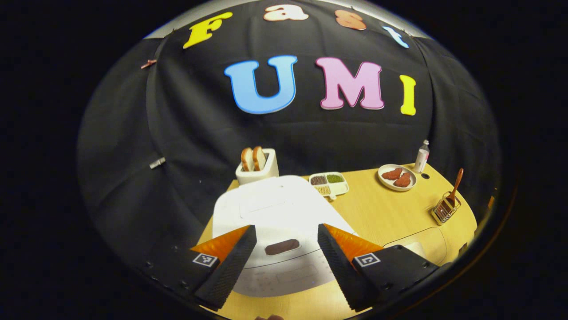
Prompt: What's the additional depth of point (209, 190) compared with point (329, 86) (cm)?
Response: 25.9 cm

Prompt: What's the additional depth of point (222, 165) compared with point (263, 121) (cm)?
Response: 11.0 cm

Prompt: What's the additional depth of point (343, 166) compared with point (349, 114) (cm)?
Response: 13.9 cm

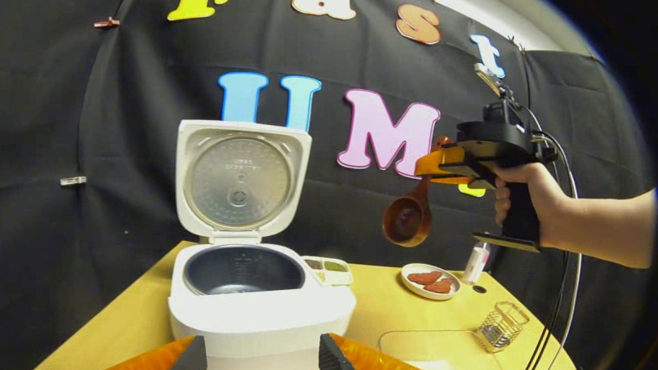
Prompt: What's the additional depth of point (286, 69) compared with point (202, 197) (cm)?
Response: 34.7 cm

